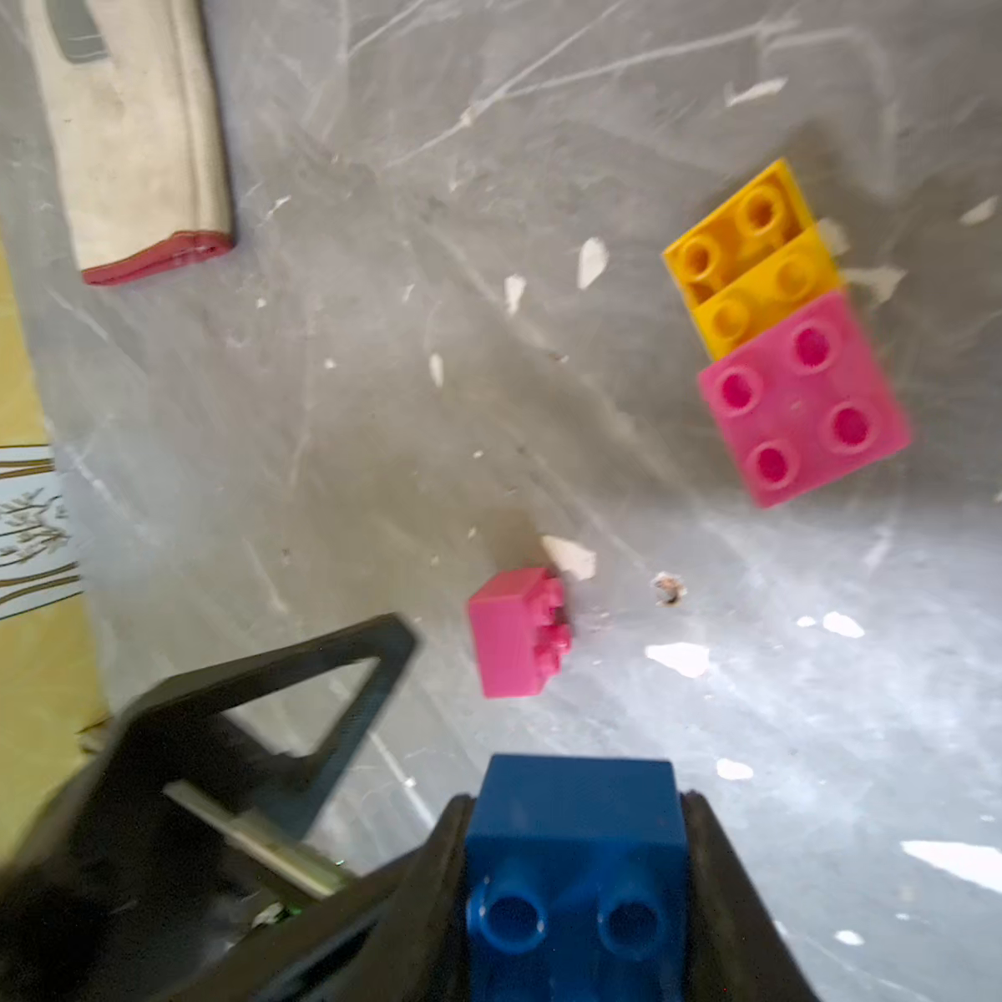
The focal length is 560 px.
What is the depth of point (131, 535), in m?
0.367
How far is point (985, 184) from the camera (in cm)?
12.5
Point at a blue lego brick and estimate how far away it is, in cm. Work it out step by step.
Pixel: (574, 840)
Edges: (465, 878), (686, 878)
Size in pixels = 686 - 465 = 221 px
True size ≈ 3.0 cm
Depth = focal length × true size / size in pixels = 560 × 3.0 / 221 = 7.6 cm
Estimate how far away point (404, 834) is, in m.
0.278
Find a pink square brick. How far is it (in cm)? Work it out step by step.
Pixel: (802, 402)
Edges: (766, 331), (838, 477)
Size in pixels = √((838 - 766)² + (477 - 331)²) = 163 px
True size ≈ 3.1 cm
Depth = focal length × true size / size in pixels = 560 × 3.1 / 163 = 10.7 cm
